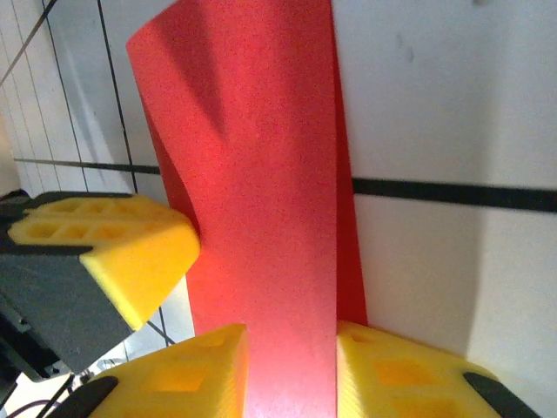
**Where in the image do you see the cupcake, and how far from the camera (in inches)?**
I don't see the cupcake anywhere in the frame.

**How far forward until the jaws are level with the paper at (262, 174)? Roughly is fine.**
Approx. 1 in.

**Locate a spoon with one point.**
I can't answer that: there isn't a spoon in the photo.

